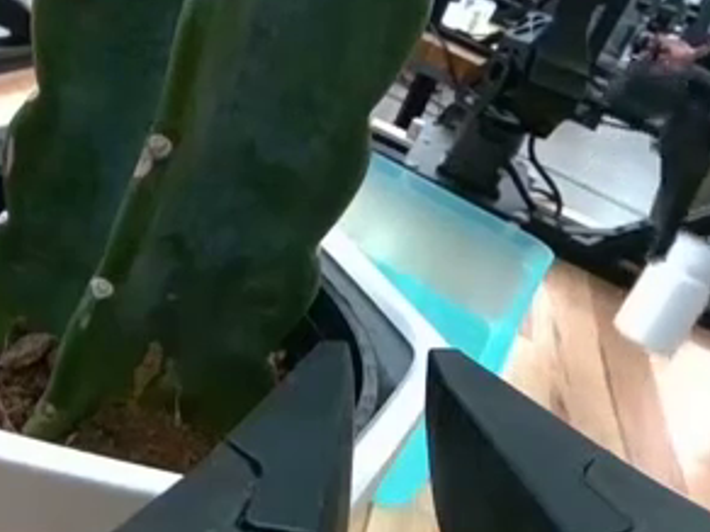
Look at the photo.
What is the distance between the camera and the table at (611, 380)? Roughly is fine. Don't use digits. five hundred seventy-six millimetres
How far is the table at (611, 380) to the point at (25, 399)? Roughly is fine. Don't use digits. four hundred ninety-three millimetres
Please tell me the depth of the point at (117, 297) as seen from the camera. Roughly is fine. Don't use digits. one hundred forty-four millimetres
The point at (139, 1) and the point at (105, 399): distance? Roughly is fine. Don't use digits. seventy-eight millimetres
Quick one: depth of the point at (708, 57)? Roughly is fine. Don't use digits. four hundred eighty-five millimetres
